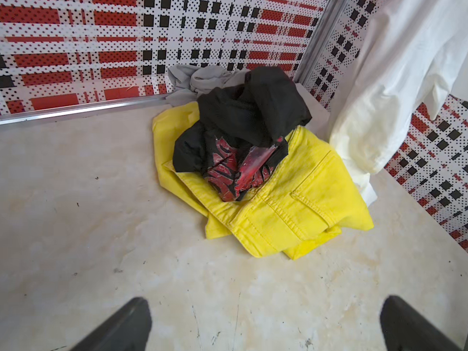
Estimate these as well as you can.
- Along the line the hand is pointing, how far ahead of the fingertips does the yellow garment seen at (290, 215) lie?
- Looks like 26cm.
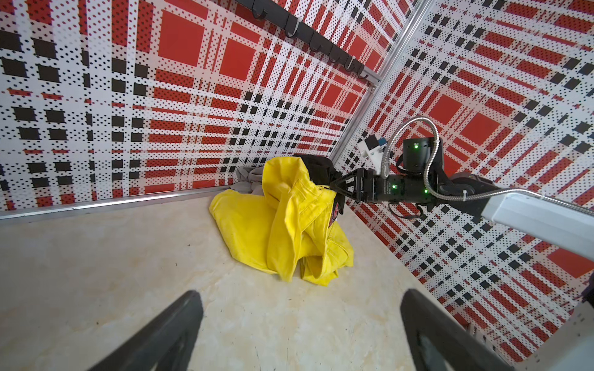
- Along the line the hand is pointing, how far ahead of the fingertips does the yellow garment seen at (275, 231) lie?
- Looks like 31cm.
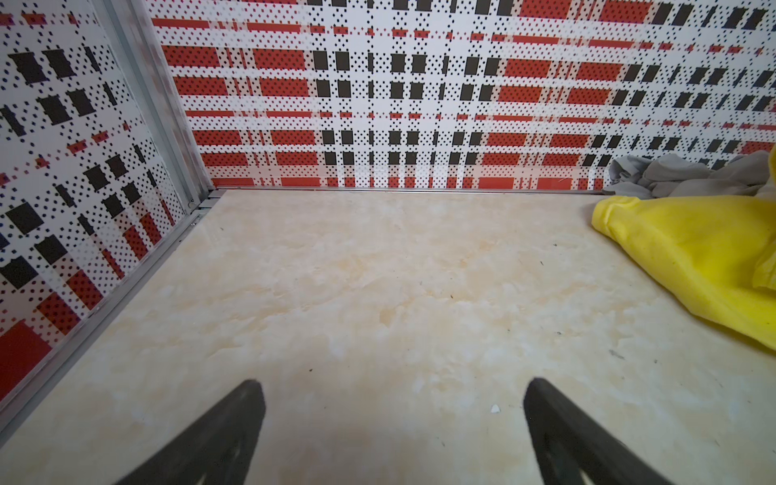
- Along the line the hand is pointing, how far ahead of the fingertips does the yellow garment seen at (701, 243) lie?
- Looks like 20cm.
